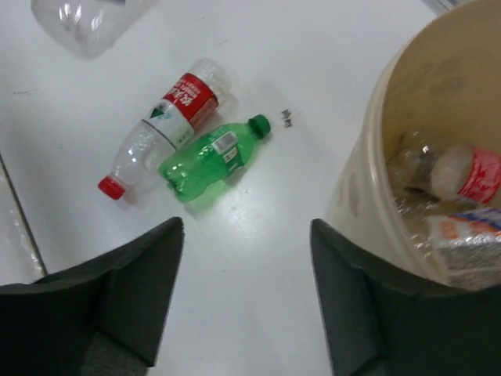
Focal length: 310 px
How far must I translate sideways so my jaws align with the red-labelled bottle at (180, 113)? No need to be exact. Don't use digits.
left: nine centimetres

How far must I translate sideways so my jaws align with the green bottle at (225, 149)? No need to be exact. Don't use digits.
left: four centimetres

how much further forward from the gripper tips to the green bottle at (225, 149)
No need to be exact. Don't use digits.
twenty centimetres

